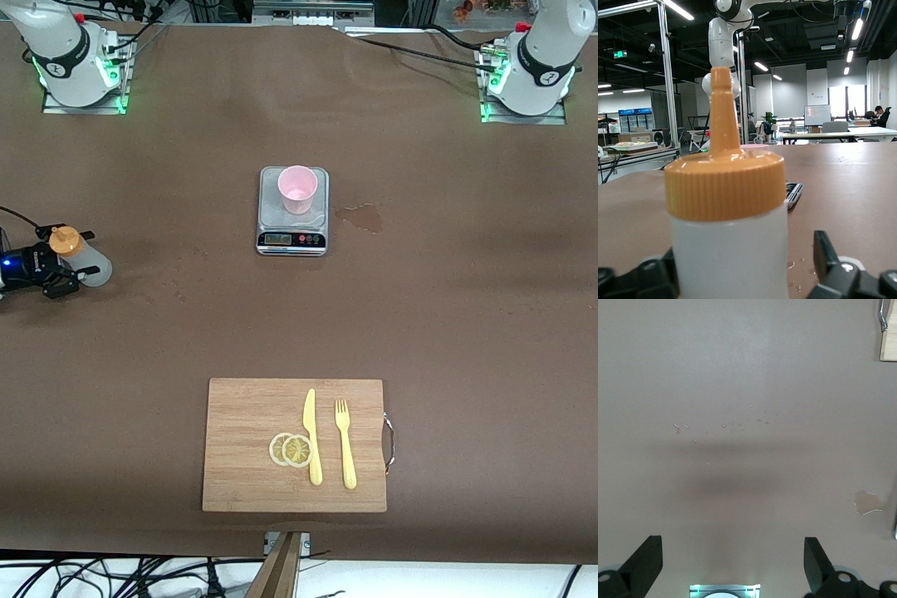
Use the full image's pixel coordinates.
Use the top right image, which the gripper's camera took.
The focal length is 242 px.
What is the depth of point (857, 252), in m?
0.32
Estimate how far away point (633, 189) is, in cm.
67.2
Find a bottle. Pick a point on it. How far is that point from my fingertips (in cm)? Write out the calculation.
Where the fingertips would meet: pixel (757, 238), depth ≈ 16.4 cm
Bottle: pixel (728, 237), depth ≈ 8.7 cm
Ahead = object depth - fingertip depth = 8.7 - 16.4 = -7.7 cm
Right of the fingertips ≈ -0.5 cm
Down from the fingertips ≈ -2.9 cm
Straight-line distance = √(ahead² + right² + down²) = √((-7.7)² + (-0.5)² + (-2.9)²) = 8.2 cm
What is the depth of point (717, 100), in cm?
10.4
